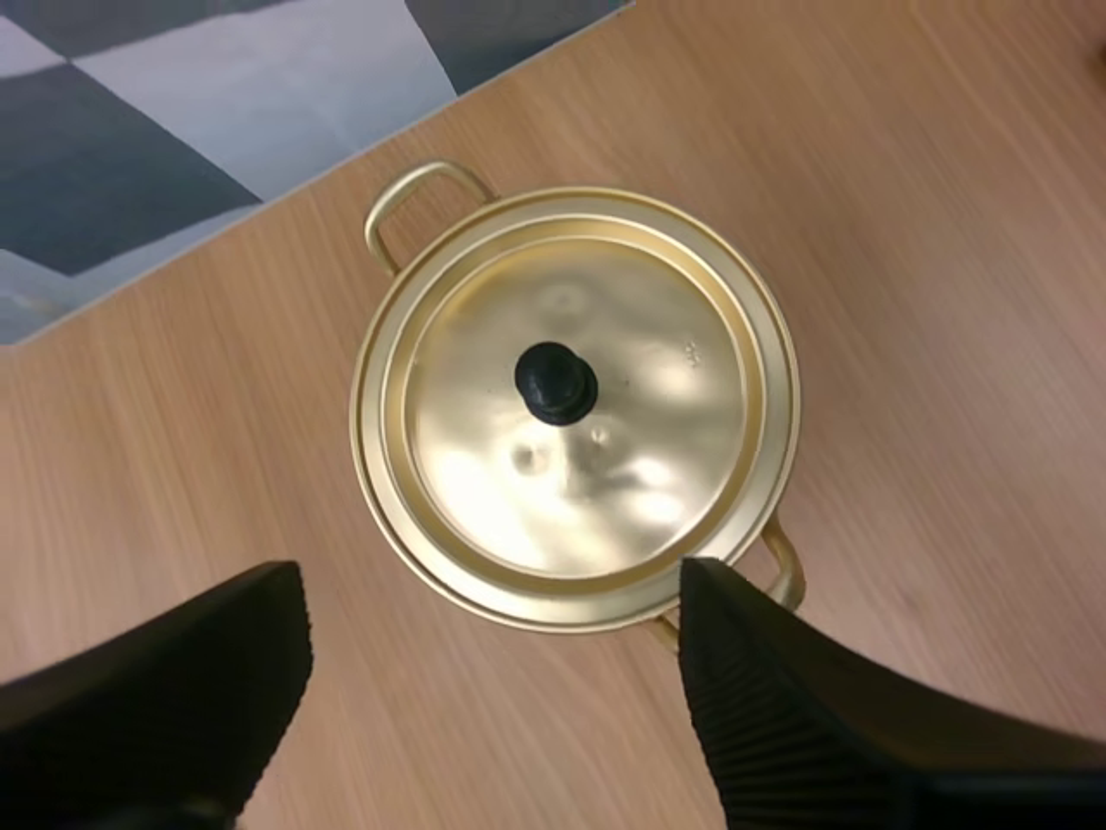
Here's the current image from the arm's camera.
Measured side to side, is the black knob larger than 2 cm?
Yes
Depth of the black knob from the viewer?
Roughly 22.7 cm
